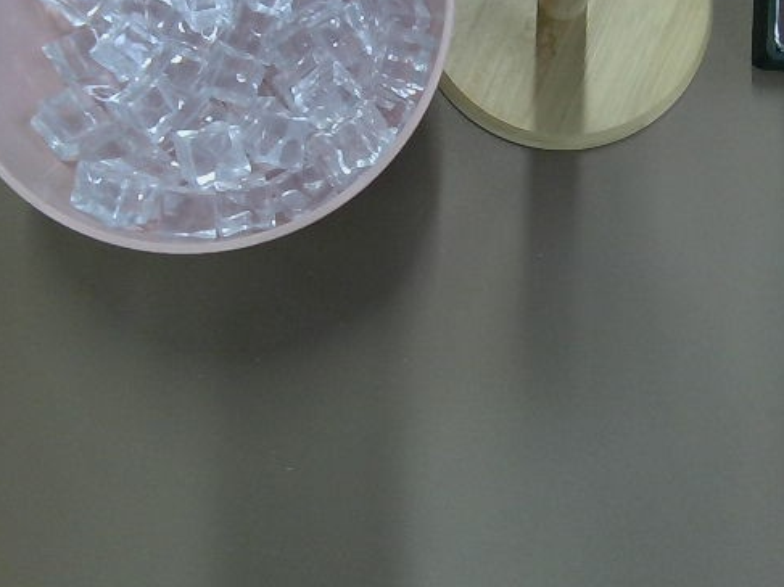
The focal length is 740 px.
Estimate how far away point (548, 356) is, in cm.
36.5
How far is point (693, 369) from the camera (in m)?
0.36
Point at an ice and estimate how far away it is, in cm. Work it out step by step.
Pixel: (63, 121)
Edge pixels: (47, 142), (89, 100)
Apparent size = sqrt((89 - 47)**2 + (142 - 100)**2) = 59 px
True size ~ 2.5 cm
Distance from the camera = focal length * true size / apparent size = 740 * 2.5 / 59 = 31.4 cm
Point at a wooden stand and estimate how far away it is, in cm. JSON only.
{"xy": [585, 0], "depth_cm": 35.7}
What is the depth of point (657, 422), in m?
0.36
